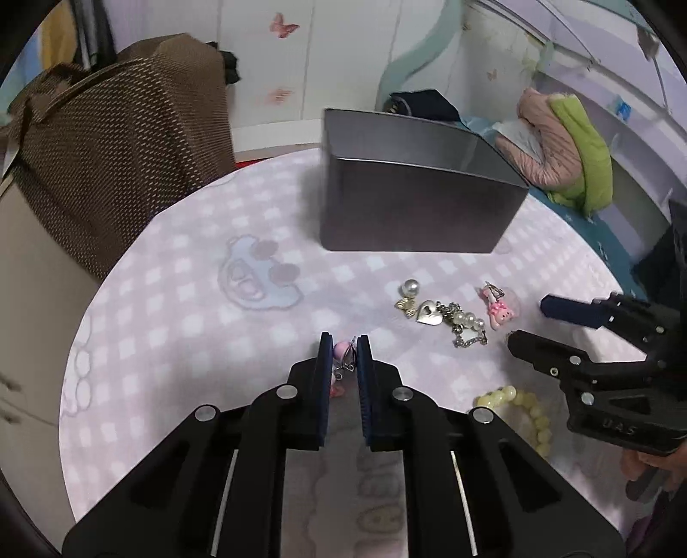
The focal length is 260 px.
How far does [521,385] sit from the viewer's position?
4.99 inches

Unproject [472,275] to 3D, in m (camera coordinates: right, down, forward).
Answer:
(0.094, 0.000, 0.177)

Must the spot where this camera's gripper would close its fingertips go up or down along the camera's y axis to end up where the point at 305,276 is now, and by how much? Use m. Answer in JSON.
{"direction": "up", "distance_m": 0.035}

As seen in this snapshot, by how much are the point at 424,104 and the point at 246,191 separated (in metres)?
1.14

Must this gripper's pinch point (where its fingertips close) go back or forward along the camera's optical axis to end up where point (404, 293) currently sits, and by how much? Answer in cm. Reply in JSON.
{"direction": "forward", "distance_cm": 2.7}

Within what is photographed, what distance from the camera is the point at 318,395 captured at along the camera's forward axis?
74 mm

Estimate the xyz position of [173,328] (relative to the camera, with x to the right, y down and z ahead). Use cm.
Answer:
(-9.8, 3.0, 12.6)

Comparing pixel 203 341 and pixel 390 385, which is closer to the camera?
pixel 390 385

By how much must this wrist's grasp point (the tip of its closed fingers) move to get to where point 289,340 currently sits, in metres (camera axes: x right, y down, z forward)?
(-0.028, -0.001, 0.003)

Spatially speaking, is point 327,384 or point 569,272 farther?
point 569,272

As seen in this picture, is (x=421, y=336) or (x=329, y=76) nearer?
(x=421, y=336)

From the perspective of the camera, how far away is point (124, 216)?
0.43 metres

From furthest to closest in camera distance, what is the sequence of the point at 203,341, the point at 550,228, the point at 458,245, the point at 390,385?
1. the point at 550,228
2. the point at 458,245
3. the point at 203,341
4. the point at 390,385

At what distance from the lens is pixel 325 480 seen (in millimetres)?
92

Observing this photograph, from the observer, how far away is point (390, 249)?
179 millimetres

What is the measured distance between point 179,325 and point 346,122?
18.8 centimetres

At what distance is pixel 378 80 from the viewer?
102.9 centimetres

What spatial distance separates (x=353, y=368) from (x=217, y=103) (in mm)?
799

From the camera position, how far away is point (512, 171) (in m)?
0.16

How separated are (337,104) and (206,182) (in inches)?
36.16

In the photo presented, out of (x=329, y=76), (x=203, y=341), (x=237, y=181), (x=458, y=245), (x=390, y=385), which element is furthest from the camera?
(x=329, y=76)

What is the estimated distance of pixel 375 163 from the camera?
0.12m

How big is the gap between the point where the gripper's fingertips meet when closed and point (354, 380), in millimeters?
19

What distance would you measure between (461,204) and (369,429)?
0.460ft

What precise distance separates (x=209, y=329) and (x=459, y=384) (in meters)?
0.14

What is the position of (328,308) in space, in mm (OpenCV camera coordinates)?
(-9, 18, 148)

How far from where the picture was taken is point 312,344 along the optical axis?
13.4cm
